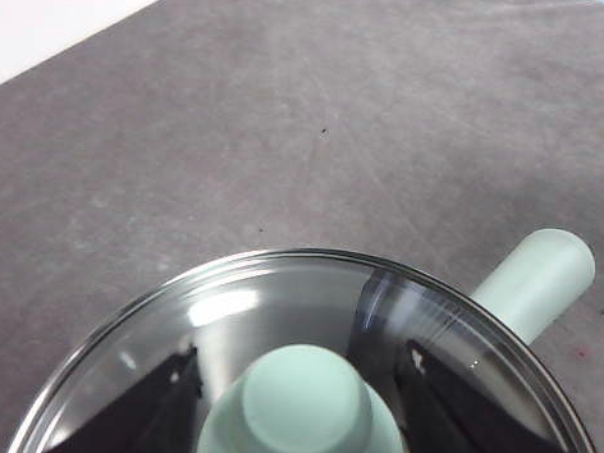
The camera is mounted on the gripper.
depth of the knob at (301, 442) (centimeters) = 12
the surface at (516, 86) depth (centimeters) = 54
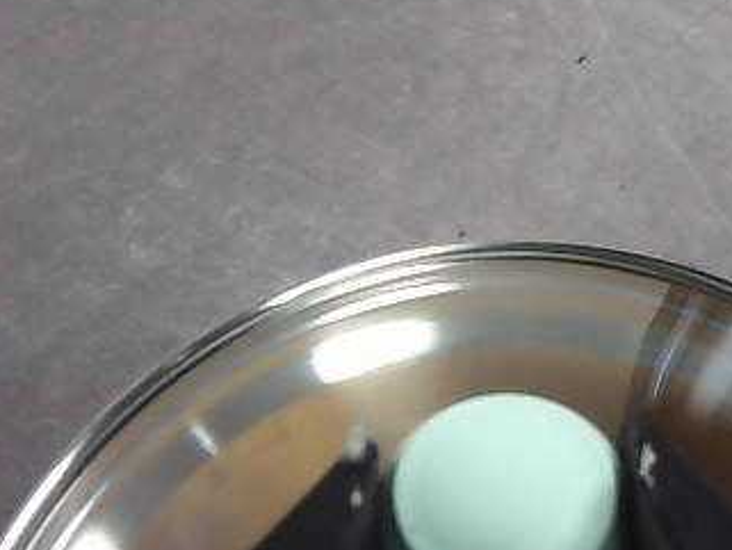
depth of the shiny lid at (215, 471) (centimeters) = 19
the surface at (23, 46) depth (centimeters) = 53
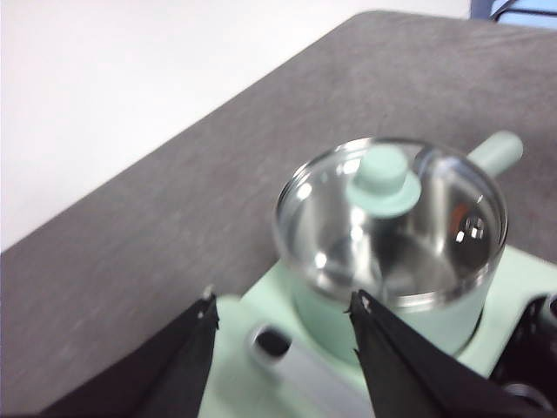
depth of the steamer at (331, 323) (centimeters) = 27
the surface at (506, 43) depth (centimeters) = 71
